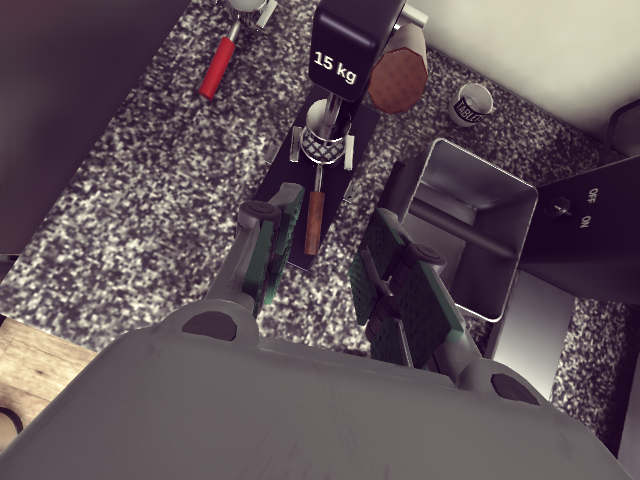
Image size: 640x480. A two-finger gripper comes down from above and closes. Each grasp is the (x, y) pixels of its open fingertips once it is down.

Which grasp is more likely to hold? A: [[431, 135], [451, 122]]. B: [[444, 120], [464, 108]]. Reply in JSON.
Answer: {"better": "B", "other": "misses"}

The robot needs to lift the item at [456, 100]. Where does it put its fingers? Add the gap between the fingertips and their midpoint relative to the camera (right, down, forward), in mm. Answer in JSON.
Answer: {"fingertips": [[446, 96], [476, 130]], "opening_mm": 87, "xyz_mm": [268, -240, 432]}

